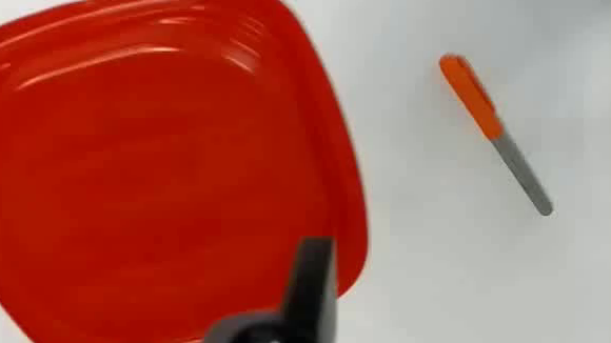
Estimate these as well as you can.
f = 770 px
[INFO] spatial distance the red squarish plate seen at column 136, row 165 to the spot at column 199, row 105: 5.7 cm
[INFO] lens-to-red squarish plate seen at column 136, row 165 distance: 49.5 cm
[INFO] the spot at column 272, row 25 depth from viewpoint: 46.7 cm
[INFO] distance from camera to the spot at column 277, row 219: 51.0 cm
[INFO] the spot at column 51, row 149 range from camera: 48.9 cm
